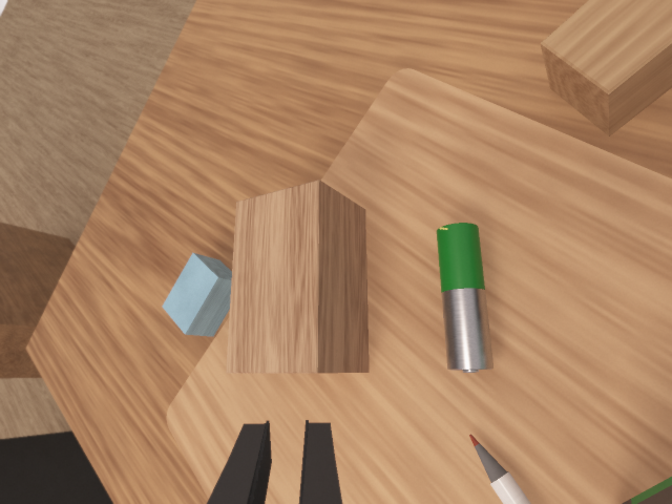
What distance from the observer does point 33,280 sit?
147.2cm

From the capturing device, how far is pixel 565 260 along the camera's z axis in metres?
0.205

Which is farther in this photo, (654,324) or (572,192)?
(572,192)

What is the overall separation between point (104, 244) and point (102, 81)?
2.213 metres

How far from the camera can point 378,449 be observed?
0.232 m

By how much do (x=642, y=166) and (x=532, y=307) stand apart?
0.079m

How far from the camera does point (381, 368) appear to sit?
241 mm

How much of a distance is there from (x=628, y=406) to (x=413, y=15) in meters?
0.252

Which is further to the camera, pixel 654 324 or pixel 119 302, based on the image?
pixel 119 302

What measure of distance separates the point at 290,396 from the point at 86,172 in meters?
2.215

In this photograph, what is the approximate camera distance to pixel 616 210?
0.198m

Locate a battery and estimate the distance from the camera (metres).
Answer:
[464, 298], 0.205 metres

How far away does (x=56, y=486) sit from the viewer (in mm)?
1401

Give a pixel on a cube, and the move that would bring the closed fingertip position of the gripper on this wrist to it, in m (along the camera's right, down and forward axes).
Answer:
(611, 59), offset (0.125, -0.131, 0.054)

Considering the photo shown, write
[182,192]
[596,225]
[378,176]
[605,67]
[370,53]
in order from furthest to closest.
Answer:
1. [182,192]
2. [370,53]
3. [378,176]
4. [596,225]
5. [605,67]

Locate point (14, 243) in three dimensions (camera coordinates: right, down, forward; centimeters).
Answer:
(-124.0, -3.4, 168.2)

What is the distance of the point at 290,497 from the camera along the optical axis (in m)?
0.253

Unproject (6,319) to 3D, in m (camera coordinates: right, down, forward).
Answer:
(-0.896, 0.184, 1.188)

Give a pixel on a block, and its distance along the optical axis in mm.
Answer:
(299, 284), 217 mm

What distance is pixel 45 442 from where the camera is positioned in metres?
1.545
